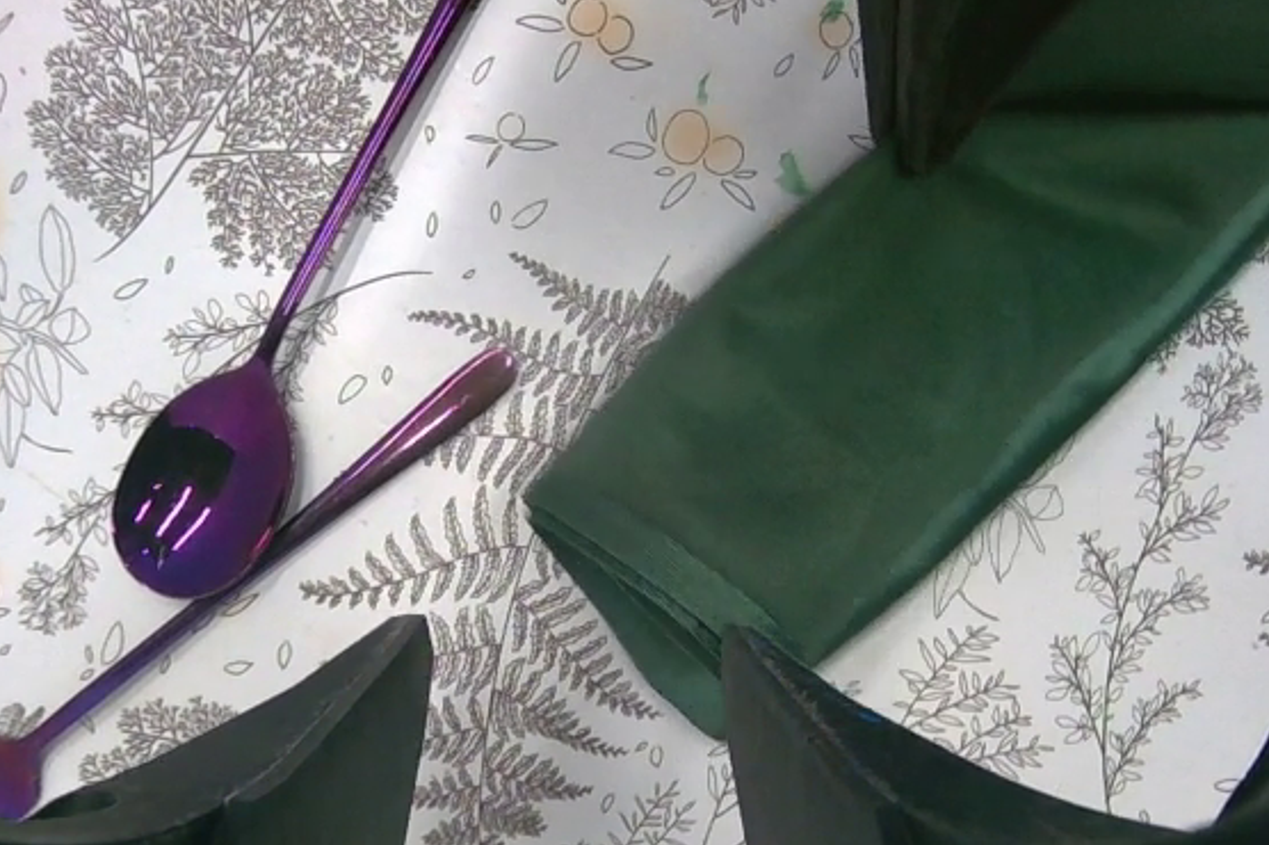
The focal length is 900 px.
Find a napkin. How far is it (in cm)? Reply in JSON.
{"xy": [900, 355], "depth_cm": 18.4}
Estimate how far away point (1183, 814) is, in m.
0.220
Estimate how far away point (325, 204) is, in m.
0.214
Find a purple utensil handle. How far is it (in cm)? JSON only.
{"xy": [489, 375], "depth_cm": 21.4}
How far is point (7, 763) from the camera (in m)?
0.219
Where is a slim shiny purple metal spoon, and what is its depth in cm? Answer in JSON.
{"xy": [204, 485], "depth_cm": 19.9}
